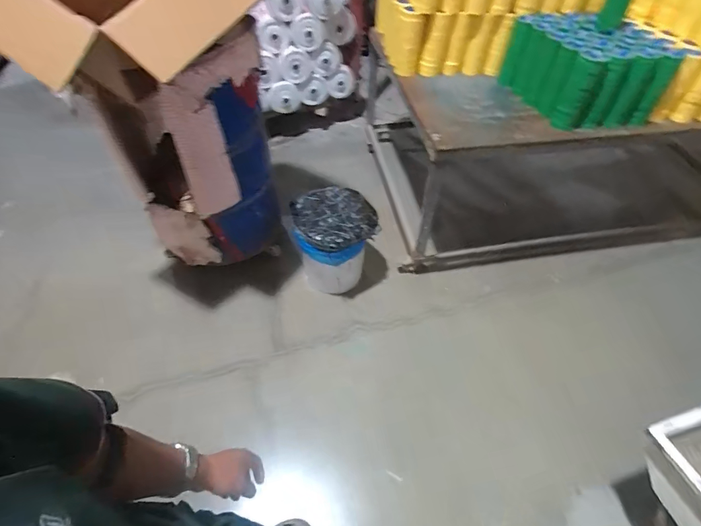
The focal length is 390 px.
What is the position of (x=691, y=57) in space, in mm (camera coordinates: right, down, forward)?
(1186, -713, 1344)

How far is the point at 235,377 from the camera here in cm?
154.1

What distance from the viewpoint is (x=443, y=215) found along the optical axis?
7.558 ft

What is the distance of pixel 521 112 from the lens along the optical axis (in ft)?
5.022

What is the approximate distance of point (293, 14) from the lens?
2040mm

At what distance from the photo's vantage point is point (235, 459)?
0.614 m

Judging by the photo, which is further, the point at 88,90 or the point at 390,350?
the point at 390,350

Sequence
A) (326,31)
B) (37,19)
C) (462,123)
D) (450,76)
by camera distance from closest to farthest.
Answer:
(37,19) → (462,123) → (450,76) → (326,31)

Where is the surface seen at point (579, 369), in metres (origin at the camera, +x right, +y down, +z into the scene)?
(0.599, 0.278, 1.012)

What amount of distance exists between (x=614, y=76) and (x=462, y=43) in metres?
0.635

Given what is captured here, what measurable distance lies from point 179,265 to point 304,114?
1288 mm

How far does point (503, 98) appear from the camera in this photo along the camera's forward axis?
166.0 centimetres

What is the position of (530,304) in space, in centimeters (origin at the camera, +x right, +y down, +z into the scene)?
(81.7, 18.8, 174.9)

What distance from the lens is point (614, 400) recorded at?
3.083 feet

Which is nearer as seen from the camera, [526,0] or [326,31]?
[526,0]

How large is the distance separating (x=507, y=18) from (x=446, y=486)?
1.817 metres

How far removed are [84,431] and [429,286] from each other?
156.6 cm

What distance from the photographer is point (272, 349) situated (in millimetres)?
1629

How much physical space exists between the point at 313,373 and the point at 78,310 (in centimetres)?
107.9

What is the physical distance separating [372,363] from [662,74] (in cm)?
148.5

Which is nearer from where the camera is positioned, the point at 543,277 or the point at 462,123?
the point at 462,123

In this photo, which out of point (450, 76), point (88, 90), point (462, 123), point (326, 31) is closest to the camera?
point (88, 90)

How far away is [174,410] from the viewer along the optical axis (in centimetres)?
140.3
